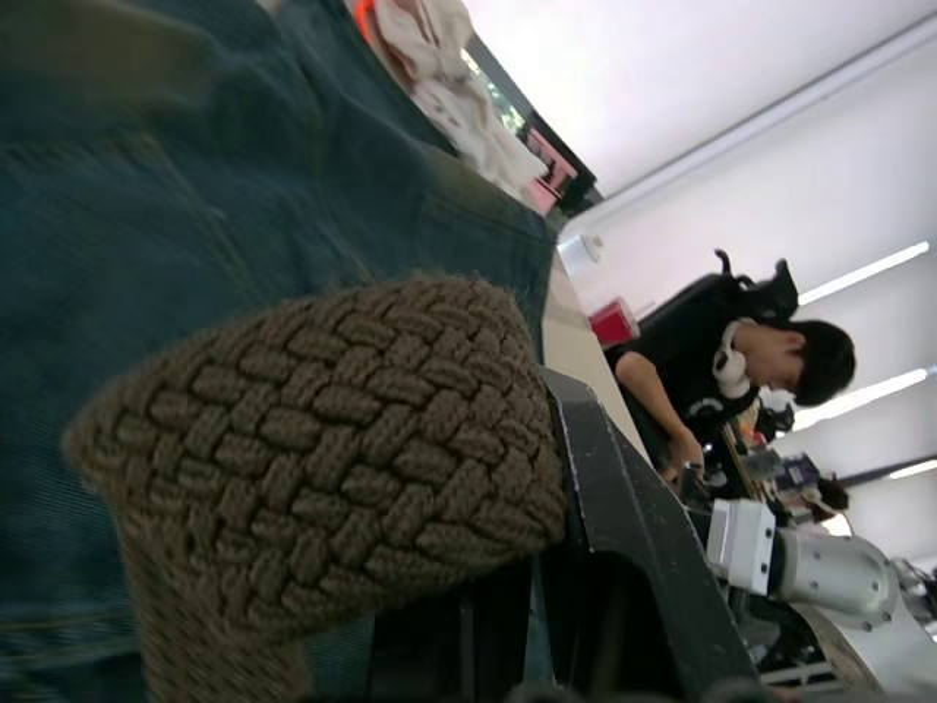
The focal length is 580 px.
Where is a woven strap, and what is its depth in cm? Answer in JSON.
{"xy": [337, 457], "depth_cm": 5.8}
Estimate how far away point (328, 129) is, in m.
0.313
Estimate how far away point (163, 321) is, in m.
0.188
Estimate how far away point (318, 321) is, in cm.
6.5
